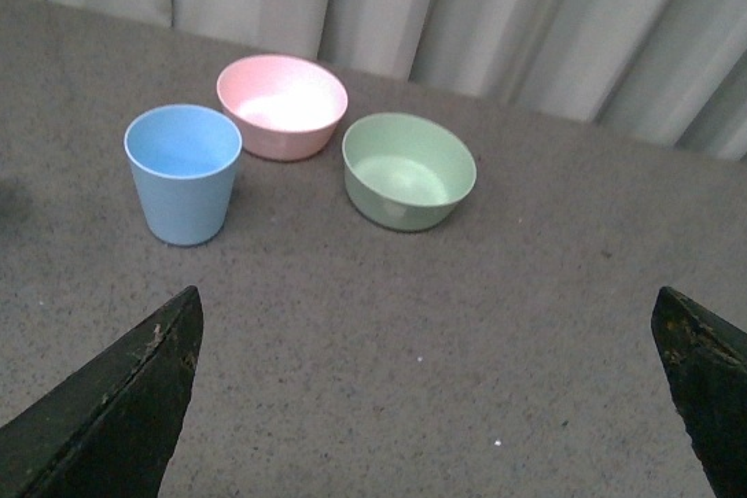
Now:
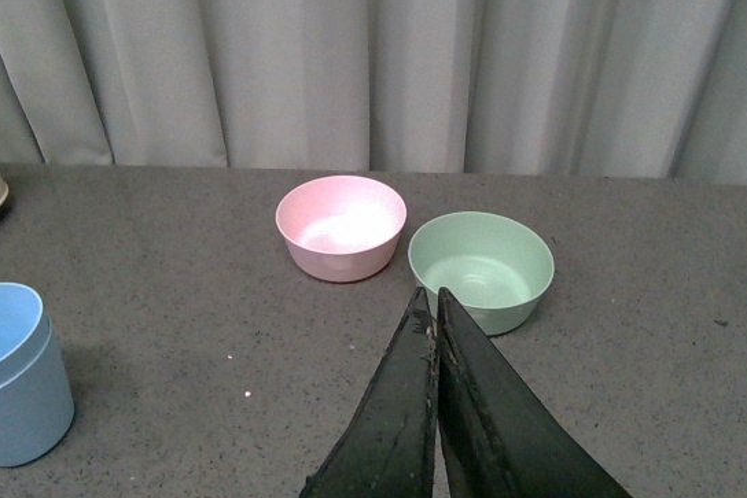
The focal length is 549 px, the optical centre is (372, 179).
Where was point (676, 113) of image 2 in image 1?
[615, 63]
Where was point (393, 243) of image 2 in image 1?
[328, 131]
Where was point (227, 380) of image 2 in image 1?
[146, 230]
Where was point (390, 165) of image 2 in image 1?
[339, 59]
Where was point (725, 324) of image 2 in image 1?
[609, 255]
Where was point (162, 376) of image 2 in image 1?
[80, 216]
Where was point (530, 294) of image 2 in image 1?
[448, 199]
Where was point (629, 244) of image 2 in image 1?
[545, 175]
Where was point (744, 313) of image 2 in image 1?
[627, 249]
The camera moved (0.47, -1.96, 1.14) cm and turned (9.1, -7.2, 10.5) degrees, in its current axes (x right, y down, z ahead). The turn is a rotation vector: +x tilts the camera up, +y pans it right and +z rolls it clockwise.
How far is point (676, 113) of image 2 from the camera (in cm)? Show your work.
In image 1: (615, 63)
Lens distortion: small
Without the rotation = (615, 63) rotated by (-9.1, 7.2, -10.5) degrees = (675, 97)
Parallax in y = 97 - 113 = -16 px
Pixels from centre = 97 - 179 = -82 px
Depth = (focal length * move down - pixels from centre * move ahead) / parallax = (549 * (-1.96) - (-82) * 1.14) / (-16) = (-1076.04 - (-93.48)) / (-16) = -982.56 / (-16) = 61.4 cm
